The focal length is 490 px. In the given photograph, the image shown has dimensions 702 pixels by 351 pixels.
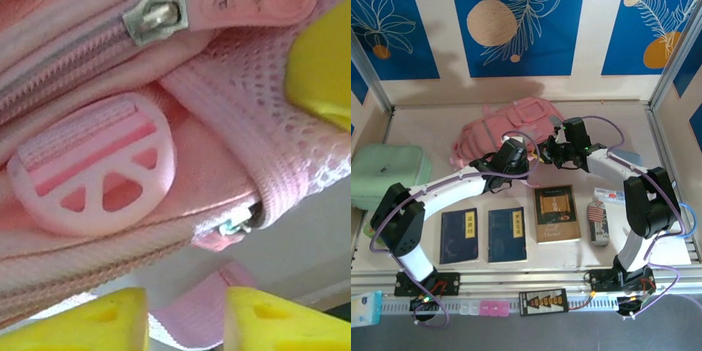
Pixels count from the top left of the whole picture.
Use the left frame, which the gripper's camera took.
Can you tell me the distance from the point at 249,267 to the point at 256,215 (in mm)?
139

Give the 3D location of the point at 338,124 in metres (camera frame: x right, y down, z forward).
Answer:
(0.030, -0.010, 0.090)

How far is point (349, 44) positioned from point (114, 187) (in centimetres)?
5.0

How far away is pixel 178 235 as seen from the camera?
0.308 ft

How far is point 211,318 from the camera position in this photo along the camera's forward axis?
0.211 meters

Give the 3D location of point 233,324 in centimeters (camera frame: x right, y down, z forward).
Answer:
(1.0, 2.5, 8.4)

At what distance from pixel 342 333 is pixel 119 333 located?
0.033 m

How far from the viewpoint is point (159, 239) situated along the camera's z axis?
0.093 metres

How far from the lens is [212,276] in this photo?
0.226 metres

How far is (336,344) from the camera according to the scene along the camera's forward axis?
0.073 meters

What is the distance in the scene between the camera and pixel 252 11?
0.097 metres

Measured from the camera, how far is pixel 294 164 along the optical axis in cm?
9.2

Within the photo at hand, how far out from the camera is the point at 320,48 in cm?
9.0
